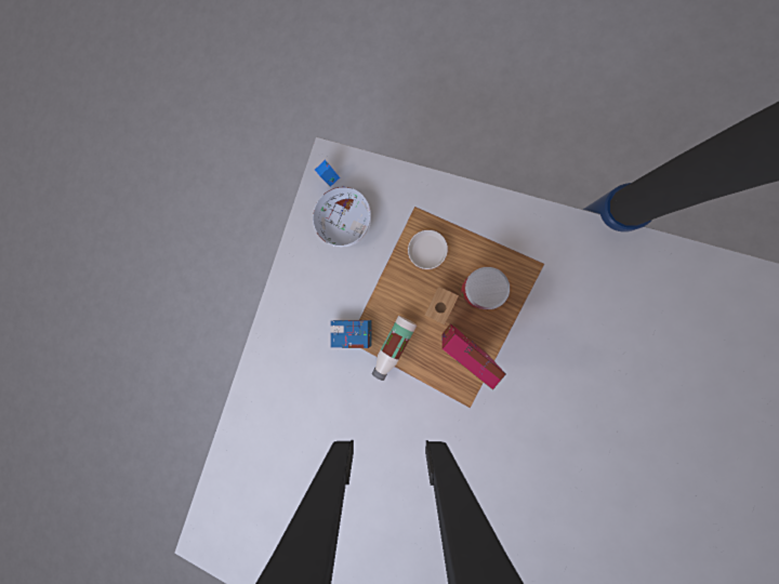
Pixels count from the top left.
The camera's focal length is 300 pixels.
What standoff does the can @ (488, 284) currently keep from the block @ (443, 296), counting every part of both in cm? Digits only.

1.0

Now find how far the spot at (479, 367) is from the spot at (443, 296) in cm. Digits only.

18.7

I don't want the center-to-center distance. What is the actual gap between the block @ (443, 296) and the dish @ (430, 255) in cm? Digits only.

4.0

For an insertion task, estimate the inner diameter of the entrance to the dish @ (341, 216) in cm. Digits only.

12.4

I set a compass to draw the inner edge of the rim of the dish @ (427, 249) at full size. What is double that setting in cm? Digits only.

7.8

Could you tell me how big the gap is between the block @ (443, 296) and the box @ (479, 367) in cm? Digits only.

1.1

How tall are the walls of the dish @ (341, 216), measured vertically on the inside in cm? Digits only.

4.0

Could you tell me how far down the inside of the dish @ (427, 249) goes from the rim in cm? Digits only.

2.0

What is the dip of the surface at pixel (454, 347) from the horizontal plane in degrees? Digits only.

0

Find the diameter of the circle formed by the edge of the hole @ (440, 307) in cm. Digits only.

2.1

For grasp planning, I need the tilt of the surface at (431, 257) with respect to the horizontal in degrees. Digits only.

0

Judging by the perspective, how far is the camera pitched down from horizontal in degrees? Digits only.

80

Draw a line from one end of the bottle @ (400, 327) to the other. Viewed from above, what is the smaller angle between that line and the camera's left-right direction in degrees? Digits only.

62

